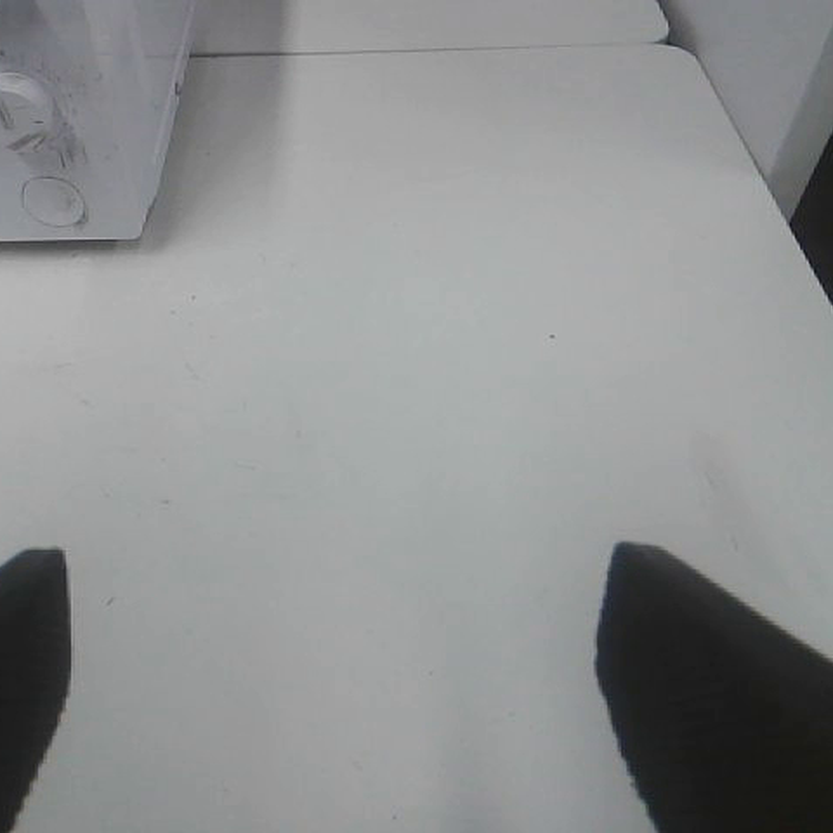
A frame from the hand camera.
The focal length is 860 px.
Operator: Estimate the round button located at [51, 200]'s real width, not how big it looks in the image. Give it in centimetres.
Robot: 3.5cm
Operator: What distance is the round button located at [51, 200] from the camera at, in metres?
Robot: 0.501m
